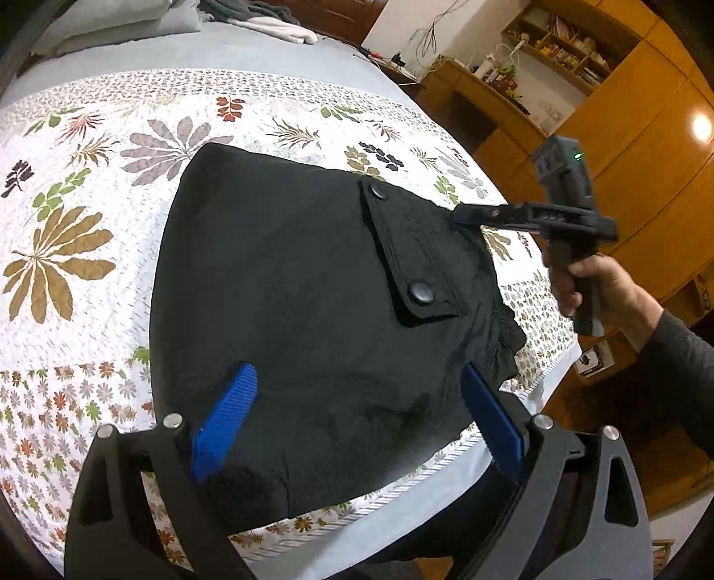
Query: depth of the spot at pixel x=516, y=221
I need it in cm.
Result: 20.9
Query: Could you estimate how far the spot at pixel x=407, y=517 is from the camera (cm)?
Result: 18.7
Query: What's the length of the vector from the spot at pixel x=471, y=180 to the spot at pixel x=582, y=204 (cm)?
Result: 45.4
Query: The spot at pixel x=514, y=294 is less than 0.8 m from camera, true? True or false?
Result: True
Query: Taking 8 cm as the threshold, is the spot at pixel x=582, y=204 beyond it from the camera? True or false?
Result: True
